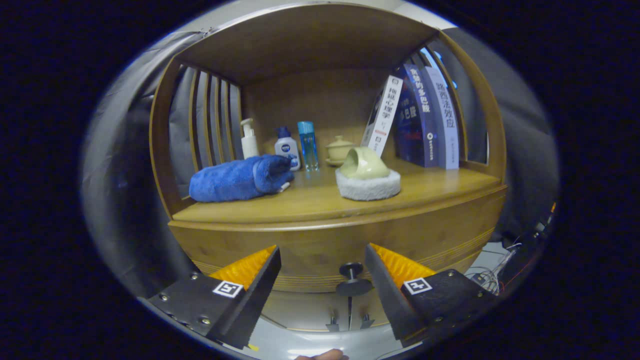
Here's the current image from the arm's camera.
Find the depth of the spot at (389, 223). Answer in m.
About 0.143m.
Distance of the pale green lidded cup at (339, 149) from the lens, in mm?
377mm from the camera.
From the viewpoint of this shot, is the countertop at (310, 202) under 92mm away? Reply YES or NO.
NO
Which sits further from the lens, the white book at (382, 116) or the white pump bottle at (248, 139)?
The white pump bottle is deeper.
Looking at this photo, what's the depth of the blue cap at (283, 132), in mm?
I'd estimate 409mm.
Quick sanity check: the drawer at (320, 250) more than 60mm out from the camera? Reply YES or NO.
YES
